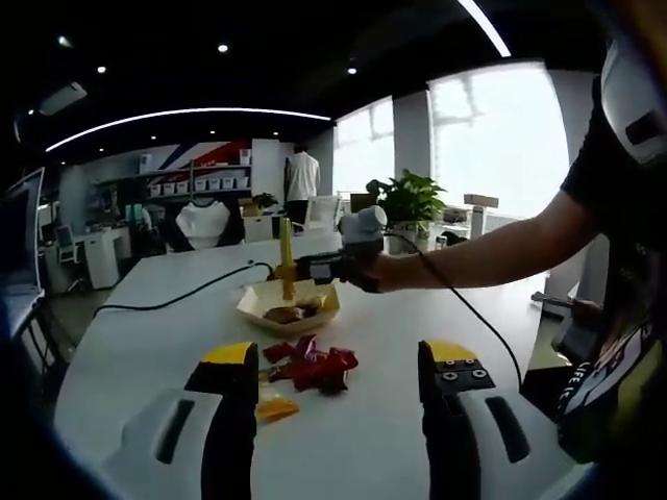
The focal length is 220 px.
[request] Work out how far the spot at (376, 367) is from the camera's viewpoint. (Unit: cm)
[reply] 27.1 cm
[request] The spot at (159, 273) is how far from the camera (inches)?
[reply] 22.8 in
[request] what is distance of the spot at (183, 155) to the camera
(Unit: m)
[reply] 3.753 m
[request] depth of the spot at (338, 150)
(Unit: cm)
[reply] 403.4 cm
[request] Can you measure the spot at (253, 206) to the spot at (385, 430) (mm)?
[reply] 2986 mm
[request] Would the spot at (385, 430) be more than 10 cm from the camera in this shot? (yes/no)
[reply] Yes
